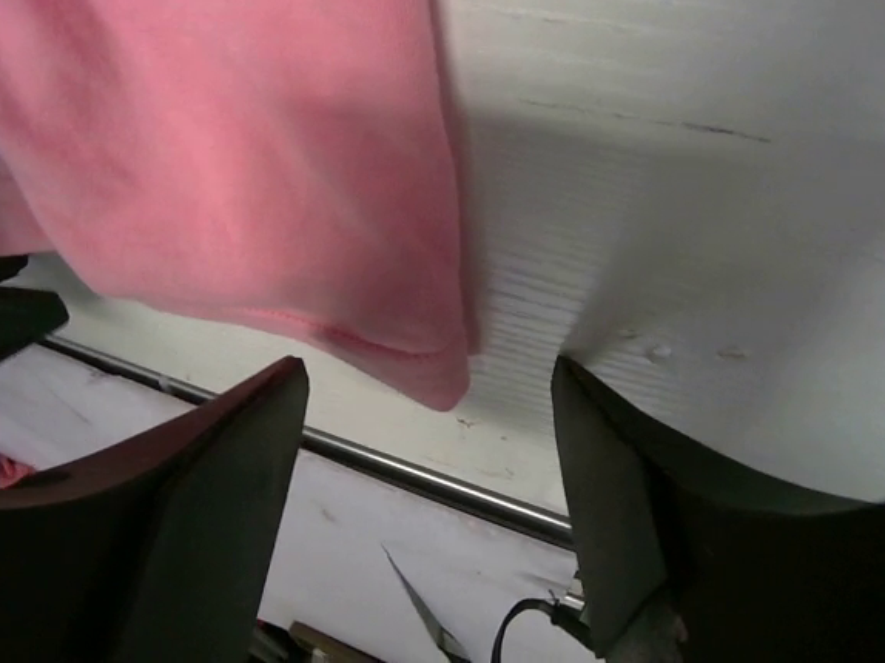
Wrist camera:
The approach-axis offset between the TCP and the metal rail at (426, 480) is 0.4 in.
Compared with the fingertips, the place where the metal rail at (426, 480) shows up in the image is lower.
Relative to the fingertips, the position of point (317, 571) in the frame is lower.
